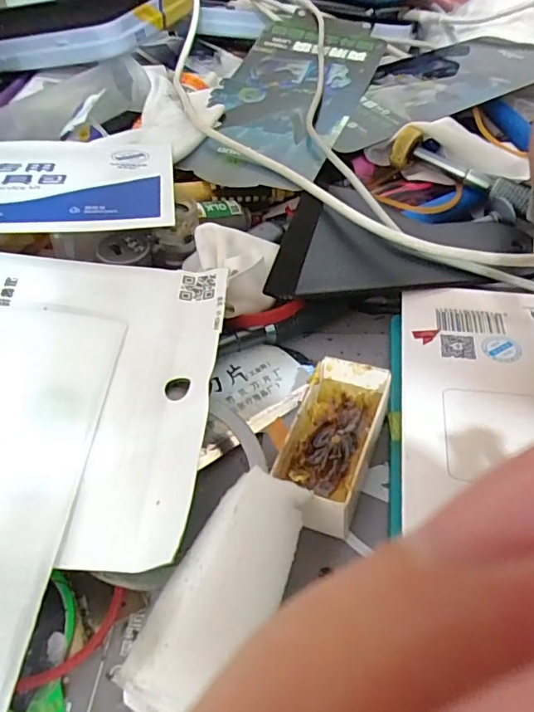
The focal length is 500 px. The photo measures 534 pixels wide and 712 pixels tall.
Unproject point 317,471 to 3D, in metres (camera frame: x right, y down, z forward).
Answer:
(0.014, 0.031, 0.136)

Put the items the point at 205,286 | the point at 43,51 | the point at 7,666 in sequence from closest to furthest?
the point at 7,666 < the point at 205,286 < the point at 43,51

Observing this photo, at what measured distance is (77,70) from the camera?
289 mm

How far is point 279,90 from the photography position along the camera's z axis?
0.274 metres

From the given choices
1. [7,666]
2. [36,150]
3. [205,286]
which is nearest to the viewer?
[7,666]

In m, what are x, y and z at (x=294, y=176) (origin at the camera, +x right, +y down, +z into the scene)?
(0.012, -0.078, 0.220)

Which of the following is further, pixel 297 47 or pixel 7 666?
pixel 297 47

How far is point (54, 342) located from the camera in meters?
0.148

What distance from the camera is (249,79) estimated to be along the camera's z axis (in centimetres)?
28.3

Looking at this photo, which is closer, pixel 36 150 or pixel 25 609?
pixel 25 609

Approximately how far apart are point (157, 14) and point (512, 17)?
225 mm

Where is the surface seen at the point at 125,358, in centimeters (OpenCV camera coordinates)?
(-4.2, 0.1, 14.8)

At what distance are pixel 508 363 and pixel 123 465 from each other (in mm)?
117

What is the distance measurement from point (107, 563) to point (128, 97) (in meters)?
0.279

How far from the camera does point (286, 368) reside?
171 millimetres

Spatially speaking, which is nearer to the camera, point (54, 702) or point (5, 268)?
point (54, 702)

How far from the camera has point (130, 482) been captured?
124 millimetres

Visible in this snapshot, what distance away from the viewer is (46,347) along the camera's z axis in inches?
5.77

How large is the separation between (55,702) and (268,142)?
22.7cm

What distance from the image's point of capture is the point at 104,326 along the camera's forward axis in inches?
6.08

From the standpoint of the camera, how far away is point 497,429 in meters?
0.139

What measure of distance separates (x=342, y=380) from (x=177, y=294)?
61mm

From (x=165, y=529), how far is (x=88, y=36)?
27.2 cm
